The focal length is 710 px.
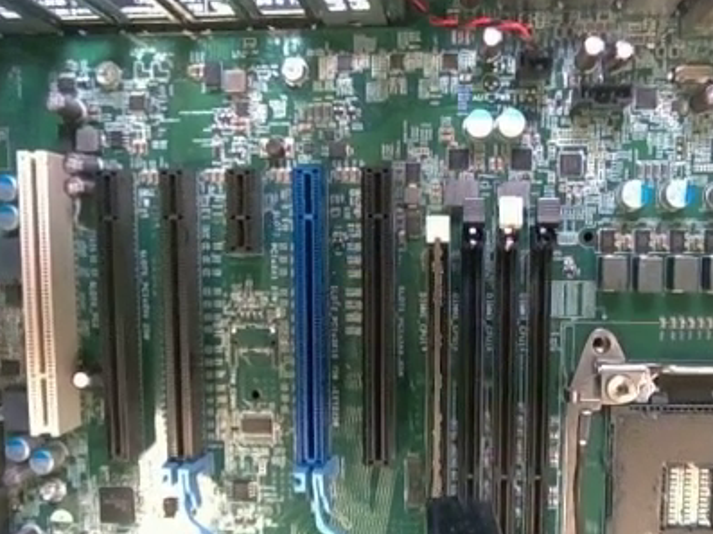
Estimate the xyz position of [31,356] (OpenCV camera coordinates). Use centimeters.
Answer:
(-9.7, 2.7, 21.5)

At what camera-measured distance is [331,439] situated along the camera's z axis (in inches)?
8.61

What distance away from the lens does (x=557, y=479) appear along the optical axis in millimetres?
211

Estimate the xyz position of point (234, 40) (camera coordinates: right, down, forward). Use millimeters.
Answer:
(-36, -68, 221)

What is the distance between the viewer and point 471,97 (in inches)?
8.36

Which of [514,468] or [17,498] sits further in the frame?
[17,498]

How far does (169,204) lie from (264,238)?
30 millimetres

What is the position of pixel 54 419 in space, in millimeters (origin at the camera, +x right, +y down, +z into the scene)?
(-91, 46, 215)

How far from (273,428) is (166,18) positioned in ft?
0.417

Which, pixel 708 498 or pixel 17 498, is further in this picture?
pixel 17 498

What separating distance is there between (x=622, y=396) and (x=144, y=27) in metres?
0.181

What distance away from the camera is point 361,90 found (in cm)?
21.6

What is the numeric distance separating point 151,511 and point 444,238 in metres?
0.129

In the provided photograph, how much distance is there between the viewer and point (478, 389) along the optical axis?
211mm

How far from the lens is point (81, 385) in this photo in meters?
0.220

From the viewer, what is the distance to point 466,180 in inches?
8.28

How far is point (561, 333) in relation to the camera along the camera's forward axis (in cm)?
21.0

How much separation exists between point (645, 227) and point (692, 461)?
7.2 cm

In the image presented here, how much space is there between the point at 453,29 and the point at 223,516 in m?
0.167

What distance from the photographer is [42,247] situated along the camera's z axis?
8.46 inches

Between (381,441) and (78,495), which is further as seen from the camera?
(78,495)
